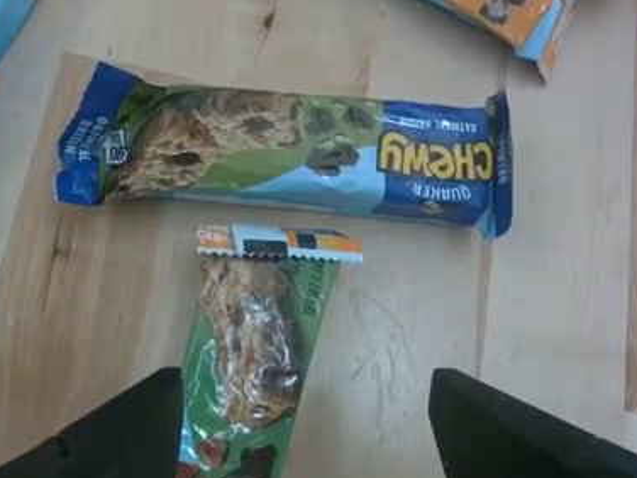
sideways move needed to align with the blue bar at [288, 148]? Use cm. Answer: Left: 0.2 centimetres
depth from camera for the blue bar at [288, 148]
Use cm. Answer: Approx. 14.3 centimetres
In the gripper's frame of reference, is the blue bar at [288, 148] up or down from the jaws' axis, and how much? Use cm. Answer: Up: 4.2 centimetres
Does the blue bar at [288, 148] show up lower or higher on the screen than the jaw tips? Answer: Higher
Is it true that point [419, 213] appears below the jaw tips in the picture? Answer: No
